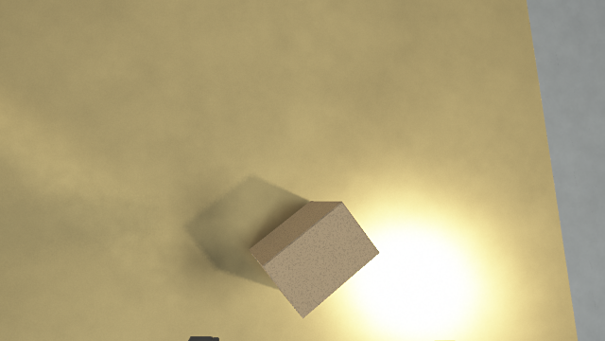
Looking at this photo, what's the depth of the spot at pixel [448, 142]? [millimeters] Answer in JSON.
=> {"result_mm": 391}
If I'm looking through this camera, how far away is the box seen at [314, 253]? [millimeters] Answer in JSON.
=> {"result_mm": 271}
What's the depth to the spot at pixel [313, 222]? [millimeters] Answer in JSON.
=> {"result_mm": 279}
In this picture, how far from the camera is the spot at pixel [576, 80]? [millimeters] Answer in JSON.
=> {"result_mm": 1397}
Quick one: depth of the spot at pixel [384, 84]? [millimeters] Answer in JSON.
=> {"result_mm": 382}
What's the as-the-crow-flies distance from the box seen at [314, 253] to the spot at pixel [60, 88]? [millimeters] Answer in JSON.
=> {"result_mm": 220}
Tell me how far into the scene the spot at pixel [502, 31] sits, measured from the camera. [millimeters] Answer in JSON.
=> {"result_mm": 409}
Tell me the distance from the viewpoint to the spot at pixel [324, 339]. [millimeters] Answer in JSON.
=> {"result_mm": 358}
